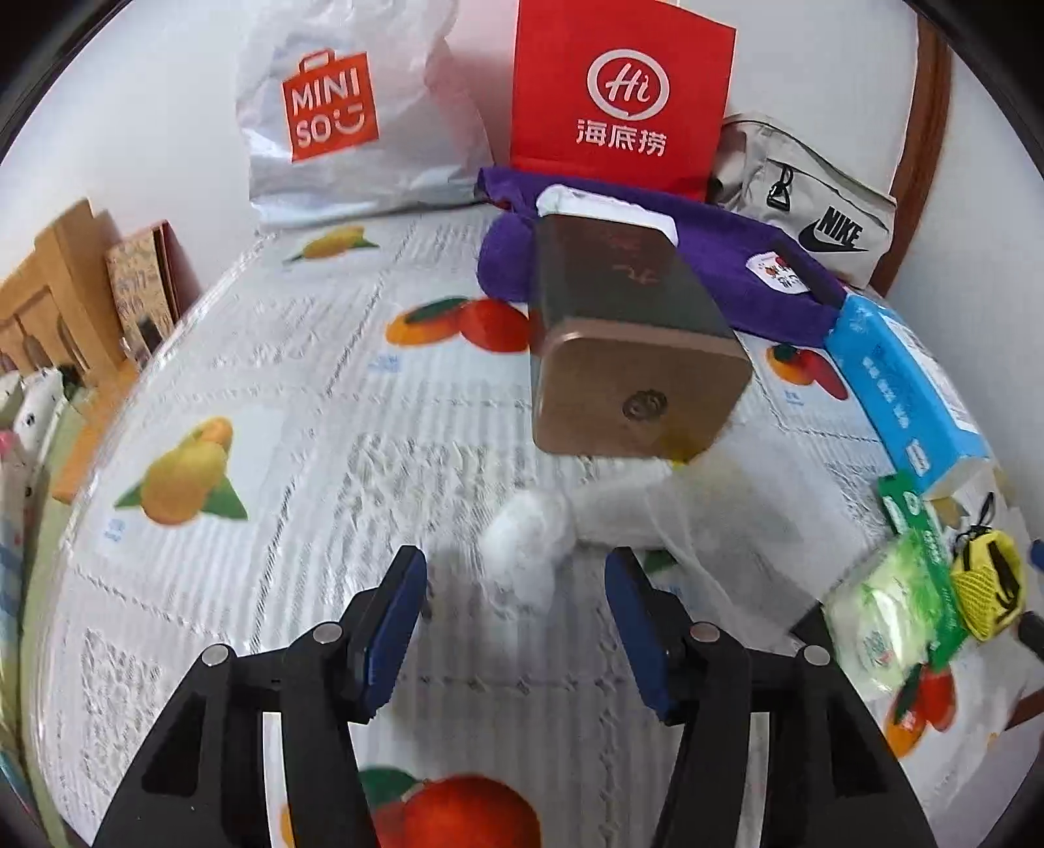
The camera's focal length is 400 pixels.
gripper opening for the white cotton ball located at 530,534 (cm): 3.0
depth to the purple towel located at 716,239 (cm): 35.7
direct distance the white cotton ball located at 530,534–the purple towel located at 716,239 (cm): 40.5
